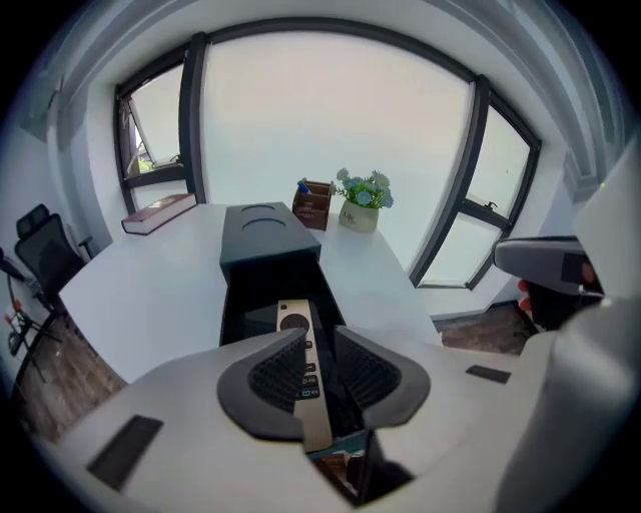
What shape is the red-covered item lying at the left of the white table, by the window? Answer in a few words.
A flat rectangular block
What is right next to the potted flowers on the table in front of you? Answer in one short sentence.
A small brown holder with pens in it is next to the potted flowers.
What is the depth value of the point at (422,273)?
110 cm.
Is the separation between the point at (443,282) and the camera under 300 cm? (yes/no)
Yes.
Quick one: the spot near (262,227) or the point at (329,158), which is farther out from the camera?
The point at (329,158).
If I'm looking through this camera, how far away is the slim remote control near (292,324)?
17 cm.
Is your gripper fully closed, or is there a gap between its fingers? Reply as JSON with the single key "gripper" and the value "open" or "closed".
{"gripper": "open"}
